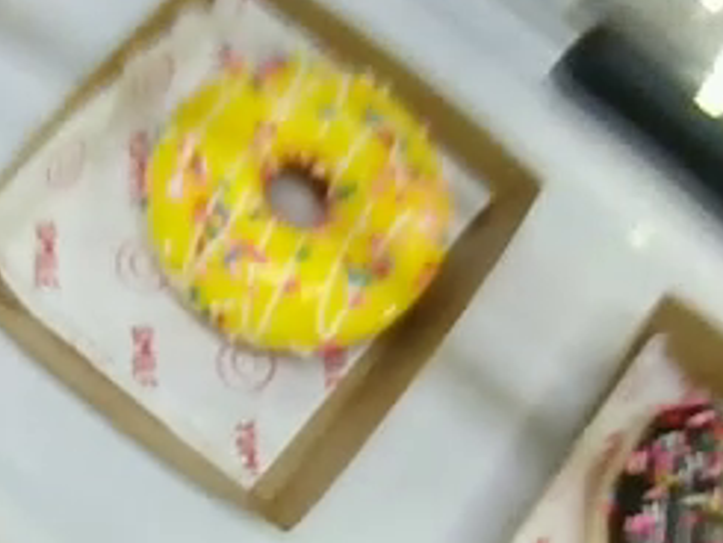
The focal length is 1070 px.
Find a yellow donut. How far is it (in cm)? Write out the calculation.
Pixel: (290, 281)
Edges: (149, 205), (450, 205)
Size in the image = 450 - 149 = 301 px
Physical size ~ 9.2 cm
Depth = focal length * physical size / size in the image = 1070 * 9.2 / 301 = 32.7 cm
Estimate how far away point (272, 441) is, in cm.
32.9
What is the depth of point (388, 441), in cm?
33.5
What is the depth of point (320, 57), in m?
0.340
